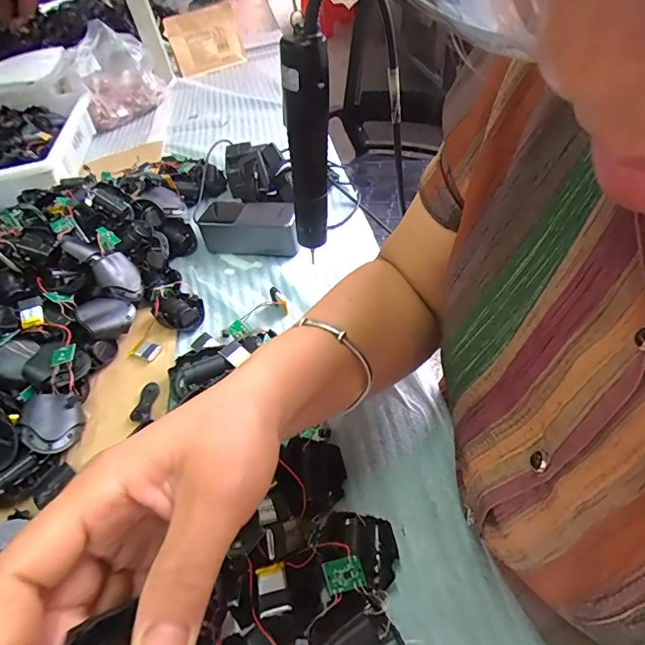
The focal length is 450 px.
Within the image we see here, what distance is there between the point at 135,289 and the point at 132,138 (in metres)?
0.560

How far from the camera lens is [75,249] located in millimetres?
510

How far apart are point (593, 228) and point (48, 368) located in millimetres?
465

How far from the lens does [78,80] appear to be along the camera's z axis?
921mm

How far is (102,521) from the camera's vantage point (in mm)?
162

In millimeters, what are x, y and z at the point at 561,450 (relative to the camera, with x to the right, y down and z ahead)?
(111, 59, 207)

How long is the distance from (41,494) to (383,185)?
3.512 feet

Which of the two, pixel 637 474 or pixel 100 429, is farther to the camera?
pixel 100 429

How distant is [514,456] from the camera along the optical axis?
235 mm

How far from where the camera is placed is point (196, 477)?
16.9cm

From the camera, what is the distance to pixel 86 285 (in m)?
0.522

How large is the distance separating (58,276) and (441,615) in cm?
49.3

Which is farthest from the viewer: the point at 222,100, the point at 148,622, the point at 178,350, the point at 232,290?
the point at 222,100

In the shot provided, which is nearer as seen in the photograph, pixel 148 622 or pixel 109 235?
pixel 148 622

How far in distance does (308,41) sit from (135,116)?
0.800 meters

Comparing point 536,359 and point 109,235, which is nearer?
point 536,359

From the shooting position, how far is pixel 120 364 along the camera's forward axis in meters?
0.485

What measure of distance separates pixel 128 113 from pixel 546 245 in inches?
40.40

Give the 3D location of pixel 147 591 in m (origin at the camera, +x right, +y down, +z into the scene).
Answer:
(-0.058, 0.089, 0.147)

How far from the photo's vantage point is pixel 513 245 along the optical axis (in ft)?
0.747

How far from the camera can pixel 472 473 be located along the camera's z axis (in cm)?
26.4

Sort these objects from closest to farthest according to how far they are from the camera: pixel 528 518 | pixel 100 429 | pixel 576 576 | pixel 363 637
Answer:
1. pixel 576 576
2. pixel 528 518
3. pixel 363 637
4. pixel 100 429

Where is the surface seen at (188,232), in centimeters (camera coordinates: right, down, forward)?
(-18.4, -12.4, 61.2)
